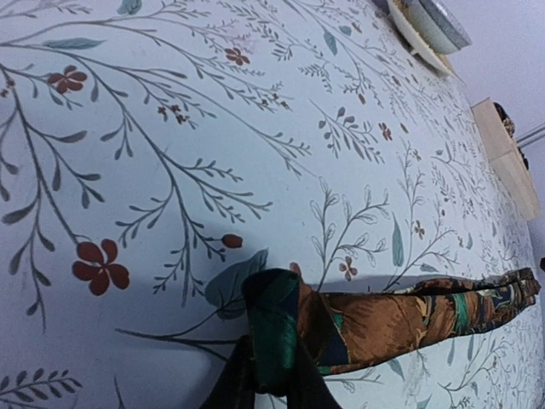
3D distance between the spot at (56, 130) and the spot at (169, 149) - 4.5cm
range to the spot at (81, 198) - 8.3cm
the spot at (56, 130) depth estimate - 8.4cm
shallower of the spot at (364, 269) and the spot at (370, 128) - The spot at (364, 269)
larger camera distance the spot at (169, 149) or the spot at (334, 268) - The spot at (334, 268)
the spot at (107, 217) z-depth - 8.7cm
